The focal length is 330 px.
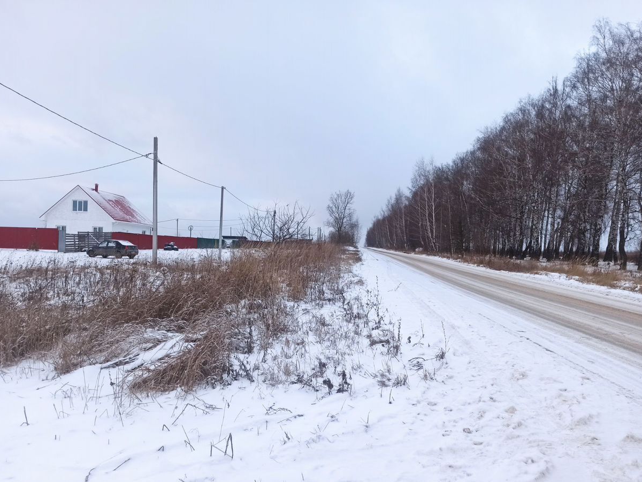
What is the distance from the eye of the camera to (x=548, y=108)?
1068 inches

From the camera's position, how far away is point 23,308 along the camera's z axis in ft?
18.1

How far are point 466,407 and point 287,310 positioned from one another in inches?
163

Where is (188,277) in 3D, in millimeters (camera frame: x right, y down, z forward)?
(-2599, 721, 6485)

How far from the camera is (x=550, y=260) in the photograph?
79.1ft

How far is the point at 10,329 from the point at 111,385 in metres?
2.18

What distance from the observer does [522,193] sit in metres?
26.5

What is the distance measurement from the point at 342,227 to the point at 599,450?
5681cm

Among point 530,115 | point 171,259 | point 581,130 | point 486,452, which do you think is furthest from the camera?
point 530,115

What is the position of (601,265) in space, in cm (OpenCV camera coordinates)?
(1747, 156, 2057)

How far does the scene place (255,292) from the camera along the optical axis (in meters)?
7.28

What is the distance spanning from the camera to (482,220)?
3706cm

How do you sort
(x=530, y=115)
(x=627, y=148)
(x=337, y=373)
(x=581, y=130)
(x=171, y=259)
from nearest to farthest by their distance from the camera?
(x=337, y=373) < (x=171, y=259) < (x=627, y=148) < (x=581, y=130) < (x=530, y=115)

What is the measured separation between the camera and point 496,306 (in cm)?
768

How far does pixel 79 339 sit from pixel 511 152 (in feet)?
106

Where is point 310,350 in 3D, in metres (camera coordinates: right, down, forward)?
(-0.15, 1.55, 4.67)

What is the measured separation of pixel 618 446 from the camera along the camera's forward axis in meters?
2.46

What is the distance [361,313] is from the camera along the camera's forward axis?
6929 millimetres

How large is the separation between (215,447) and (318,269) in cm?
914

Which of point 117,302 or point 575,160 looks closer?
point 117,302

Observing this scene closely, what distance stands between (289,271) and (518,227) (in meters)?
30.0

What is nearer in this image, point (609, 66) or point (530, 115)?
point (609, 66)

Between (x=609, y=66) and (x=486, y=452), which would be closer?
(x=486, y=452)
